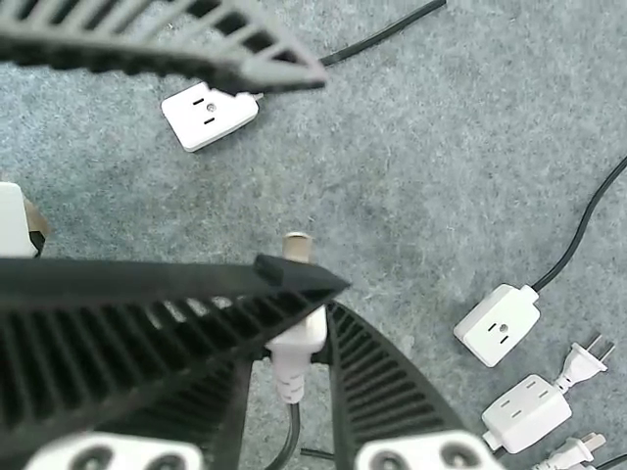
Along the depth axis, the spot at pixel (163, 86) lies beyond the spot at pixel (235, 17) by 201 millimetres.
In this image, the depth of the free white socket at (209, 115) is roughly 252 millimetres.
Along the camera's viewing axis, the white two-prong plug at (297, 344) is 105 millimetres out.
